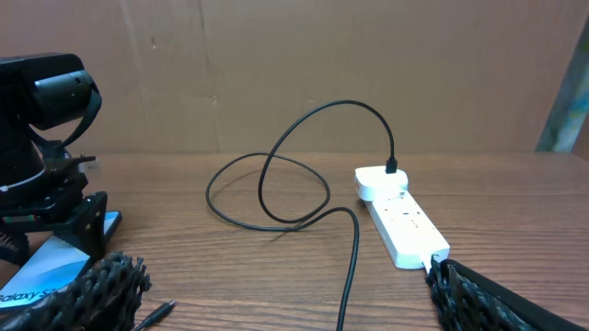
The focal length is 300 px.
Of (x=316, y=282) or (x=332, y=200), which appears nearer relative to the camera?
(x=316, y=282)

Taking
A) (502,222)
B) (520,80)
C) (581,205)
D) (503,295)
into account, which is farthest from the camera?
(520,80)

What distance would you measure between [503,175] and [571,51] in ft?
0.823

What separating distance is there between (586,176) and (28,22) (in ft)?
3.398

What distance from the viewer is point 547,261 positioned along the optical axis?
1.108ft

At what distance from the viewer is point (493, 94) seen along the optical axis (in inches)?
22.23

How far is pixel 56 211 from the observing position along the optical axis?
0.952 feet

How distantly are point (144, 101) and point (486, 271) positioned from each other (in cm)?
63.5

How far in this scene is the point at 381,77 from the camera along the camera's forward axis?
1.841ft

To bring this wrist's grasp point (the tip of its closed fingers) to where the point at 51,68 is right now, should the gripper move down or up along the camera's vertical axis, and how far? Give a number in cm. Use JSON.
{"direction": "up", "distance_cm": 12.6}

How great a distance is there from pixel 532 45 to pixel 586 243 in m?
0.353

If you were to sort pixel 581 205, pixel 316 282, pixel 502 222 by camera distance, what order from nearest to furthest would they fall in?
1. pixel 316 282
2. pixel 502 222
3. pixel 581 205

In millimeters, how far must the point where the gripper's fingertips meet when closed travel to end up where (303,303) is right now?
227

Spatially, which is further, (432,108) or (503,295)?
(432,108)

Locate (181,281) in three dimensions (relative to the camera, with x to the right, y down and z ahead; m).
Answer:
(-0.120, 0.129, 0.325)

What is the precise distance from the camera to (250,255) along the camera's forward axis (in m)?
0.360

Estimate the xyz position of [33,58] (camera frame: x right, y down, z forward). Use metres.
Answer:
(-0.235, -0.096, 0.269)

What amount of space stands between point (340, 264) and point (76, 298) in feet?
1.013

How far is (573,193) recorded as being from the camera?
465mm

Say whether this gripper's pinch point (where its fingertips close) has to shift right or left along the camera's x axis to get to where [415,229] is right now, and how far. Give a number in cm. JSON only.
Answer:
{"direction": "right", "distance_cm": 14.8}

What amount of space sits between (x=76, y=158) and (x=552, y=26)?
29.89 inches

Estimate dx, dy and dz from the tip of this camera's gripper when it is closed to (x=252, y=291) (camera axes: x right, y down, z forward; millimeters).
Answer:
(-41, 98, 217)

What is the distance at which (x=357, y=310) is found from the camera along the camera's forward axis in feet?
0.946

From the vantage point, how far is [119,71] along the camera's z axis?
0.580 m

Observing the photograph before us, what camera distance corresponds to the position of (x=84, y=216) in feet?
1.023

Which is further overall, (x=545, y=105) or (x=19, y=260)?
(x=545, y=105)

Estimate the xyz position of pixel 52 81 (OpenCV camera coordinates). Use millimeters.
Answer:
(-224, -78, 278)
